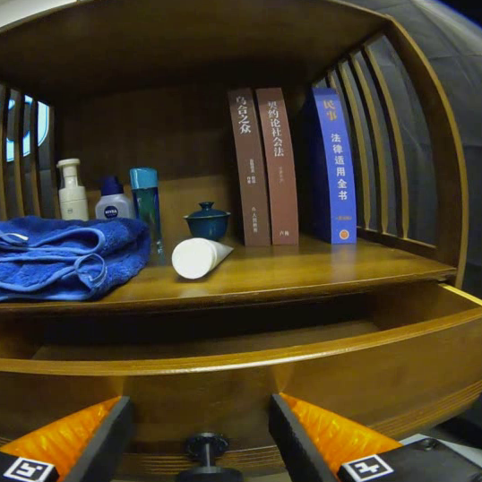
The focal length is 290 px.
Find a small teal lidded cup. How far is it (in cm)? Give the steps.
Position in the image: (207, 219)
Endpoints: (185, 217), (229, 224)
Span in the image = √((229 - 185)² + (224 - 217)²) = 45 px
Physical span ≈ 6.8 cm
Distance from the camera = focal length · physical span / span in the image = 290 · 6.8 / 45 = 43.8 cm
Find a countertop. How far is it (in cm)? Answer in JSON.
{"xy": [301, 269], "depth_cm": 26.6}
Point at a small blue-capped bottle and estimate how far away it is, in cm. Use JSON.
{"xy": [112, 200], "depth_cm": 42.7}
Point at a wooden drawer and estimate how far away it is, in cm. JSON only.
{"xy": [213, 380], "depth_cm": 13.1}
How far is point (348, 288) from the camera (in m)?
0.22
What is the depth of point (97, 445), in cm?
8.8
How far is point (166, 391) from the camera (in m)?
0.13
